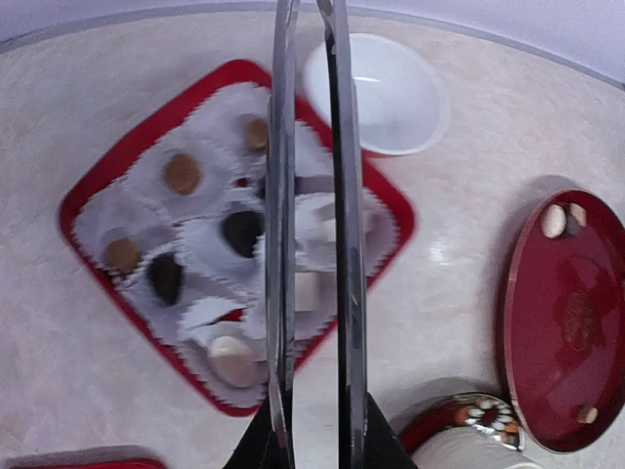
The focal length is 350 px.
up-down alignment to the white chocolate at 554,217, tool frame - 0.031 m down
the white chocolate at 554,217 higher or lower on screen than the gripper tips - higher
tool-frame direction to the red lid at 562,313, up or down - down
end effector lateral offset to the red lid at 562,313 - 0.271 m to the right
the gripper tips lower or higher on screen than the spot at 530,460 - higher
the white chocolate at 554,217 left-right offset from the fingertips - 0.258 m to the right
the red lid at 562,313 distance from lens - 0.301 m
